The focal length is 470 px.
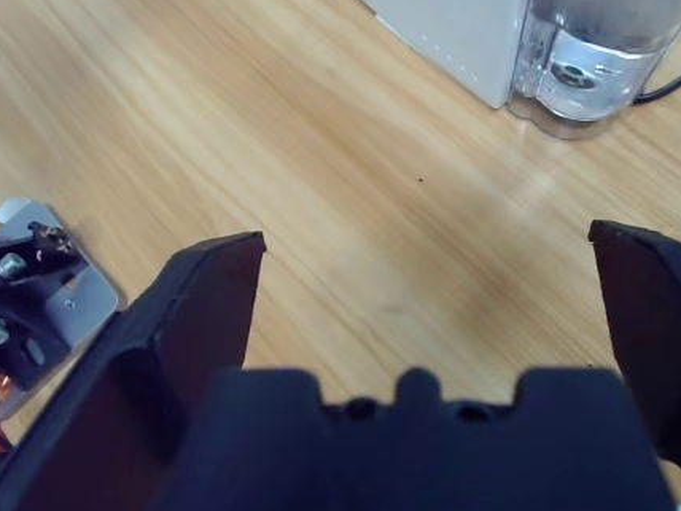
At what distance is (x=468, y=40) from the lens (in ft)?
0.939

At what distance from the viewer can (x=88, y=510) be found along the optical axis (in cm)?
6.8

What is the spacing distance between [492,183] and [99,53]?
0.326m

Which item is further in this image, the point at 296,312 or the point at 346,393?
the point at 296,312

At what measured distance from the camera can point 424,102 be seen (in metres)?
0.337

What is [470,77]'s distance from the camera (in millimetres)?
314

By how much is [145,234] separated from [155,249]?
0.014m

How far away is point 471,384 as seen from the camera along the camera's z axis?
0.904 ft

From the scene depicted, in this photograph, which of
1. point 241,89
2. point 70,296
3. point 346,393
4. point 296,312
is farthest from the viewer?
point 241,89

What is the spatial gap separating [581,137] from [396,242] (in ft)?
0.473

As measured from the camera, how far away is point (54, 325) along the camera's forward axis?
0.335 metres

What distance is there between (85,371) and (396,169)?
0.273m

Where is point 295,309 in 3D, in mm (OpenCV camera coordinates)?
(-28, 35, 312)

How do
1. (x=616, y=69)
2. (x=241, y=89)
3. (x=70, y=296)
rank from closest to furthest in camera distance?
(x=616, y=69), (x=70, y=296), (x=241, y=89)

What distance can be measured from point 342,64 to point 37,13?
270 millimetres

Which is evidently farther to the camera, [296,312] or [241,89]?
[241,89]

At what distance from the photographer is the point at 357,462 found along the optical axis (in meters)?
0.049

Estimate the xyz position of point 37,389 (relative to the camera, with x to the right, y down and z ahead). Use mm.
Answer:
(-191, 85, 331)

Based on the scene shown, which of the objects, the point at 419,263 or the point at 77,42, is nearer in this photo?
the point at 419,263

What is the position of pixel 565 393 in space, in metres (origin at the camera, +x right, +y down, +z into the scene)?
(0.026, 0.016, 0.052)

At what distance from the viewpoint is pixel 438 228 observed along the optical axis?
1.009ft

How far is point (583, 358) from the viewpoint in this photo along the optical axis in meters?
0.265

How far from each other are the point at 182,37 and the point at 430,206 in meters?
0.244
